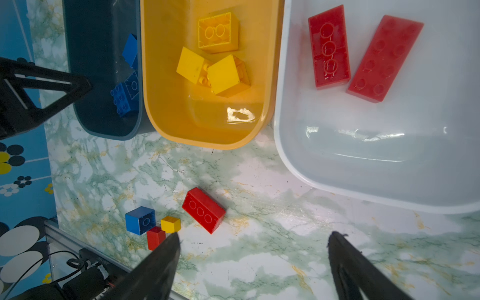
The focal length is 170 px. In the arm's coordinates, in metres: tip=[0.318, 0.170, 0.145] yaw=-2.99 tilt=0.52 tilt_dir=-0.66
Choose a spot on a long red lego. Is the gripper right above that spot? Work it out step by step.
Long red lego: at (397, 32)
Spot straight below the gripper: (288, 177)
Offset right in the image ≈ 0.095 m
Offset up in the image ≈ 0.136 m
Image right, in the arm's axes = (cos(yaw), sin(yaw)) = (cos(-2.99), sin(-2.99)) = (-0.989, -0.151)
Image up, in the arm's axes = (-sin(yaw), cos(yaw)) = (0.151, -0.989)
Move = offset right × image right + offset up × image up = 0.095 × (-0.989, -0.151) + 0.136 × (0.151, -0.989) = (-0.073, -0.149) m
Goal = tip + move = (0.318, 0.170) + (-0.073, -0.149) = (0.245, 0.021) m
Distance to move = √((-0.073)² + (-0.149)²) = 0.166 m
Lined up (within 0.02 m)? 0.166 ≥ 0.02, so no
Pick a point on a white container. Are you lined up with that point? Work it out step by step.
White container: at (394, 152)
Spot straight below the gripper: (288, 177)
Offset right in the image ≈ 0.107 m
Offset up in the image ≈ 0.036 m
Image right, in the arm's axes = (cos(yaw), sin(yaw)) = (cos(-2.99), sin(-2.99)) = (-0.989, -0.151)
Image up, in the arm's axes = (-sin(yaw), cos(yaw)) = (0.151, -0.989)
Move = offset right × image right + offset up × image up = 0.107 × (-0.989, -0.151) + 0.036 × (0.151, -0.989) = (-0.100, -0.052) m
Goal = tip + move = (0.318, 0.170) + (-0.100, -0.052) = (0.218, 0.118) m
Distance to move = √((-0.100)² + (-0.052)²) = 0.113 m
Lined up (within 0.02 m)? 0.113 ≥ 0.02, so no
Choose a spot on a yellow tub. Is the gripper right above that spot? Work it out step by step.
Yellow tub: at (197, 118)
Spot straight below the gripper: (288, 177)
Offset right in the image ≈ -0.136 m
Offset up in the image ≈ 0.074 m
Image right, in the arm's axes = (cos(yaw), sin(yaw)) = (cos(-2.99), sin(-2.99)) = (-0.989, -0.151)
Image up, in the arm's axes = (-sin(yaw), cos(yaw)) = (0.151, -0.989)
Move = offset right × image right + offset up × image up = -0.136 × (-0.989, -0.151) + 0.074 × (0.151, -0.989) = (0.146, -0.053) m
Goal = tip + move = (0.318, 0.170) + (0.146, -0.053) = (0.464, 0.117) m
Distance to move = √(0.146² + (-0.053)²) = 0.155 m
Lined up (within 0.02 m)? 0.155 ≥ 0.02, so no
